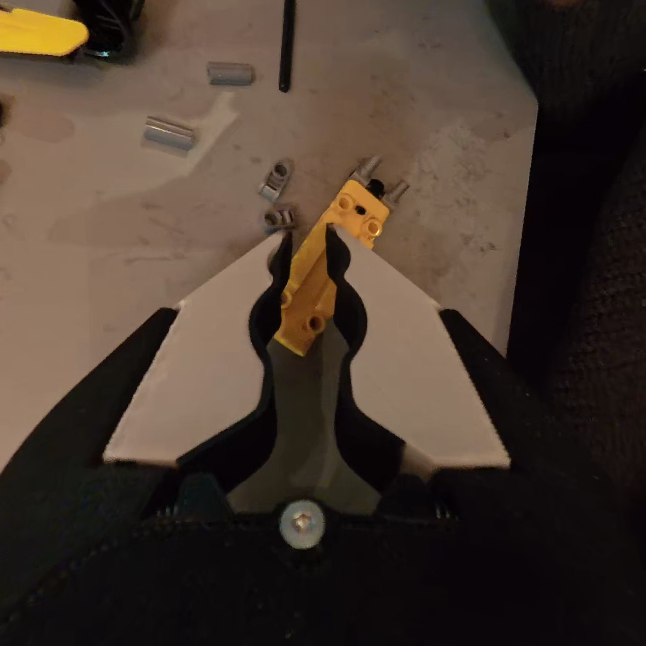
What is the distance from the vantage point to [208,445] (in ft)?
0.22

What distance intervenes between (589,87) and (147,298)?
25.3 centimetres

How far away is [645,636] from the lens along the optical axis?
0.171 ft

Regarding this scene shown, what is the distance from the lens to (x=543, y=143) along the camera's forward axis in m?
0.24

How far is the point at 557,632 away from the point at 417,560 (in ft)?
0.05

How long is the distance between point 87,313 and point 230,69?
4.09 inches

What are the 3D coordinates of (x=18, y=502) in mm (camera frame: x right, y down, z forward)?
(-44, 25, 60)

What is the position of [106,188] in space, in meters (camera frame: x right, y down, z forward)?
(-0.073, -0.046, 0.127)

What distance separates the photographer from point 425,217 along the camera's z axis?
184 mm

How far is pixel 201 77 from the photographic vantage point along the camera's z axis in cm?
14.2

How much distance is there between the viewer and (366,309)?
9.6 centimetres

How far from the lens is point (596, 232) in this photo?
0.566 feet

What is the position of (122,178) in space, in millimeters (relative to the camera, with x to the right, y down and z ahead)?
(-69, -51, 129)

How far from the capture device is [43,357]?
0.388 ft

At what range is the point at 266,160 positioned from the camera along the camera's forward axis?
0.15m
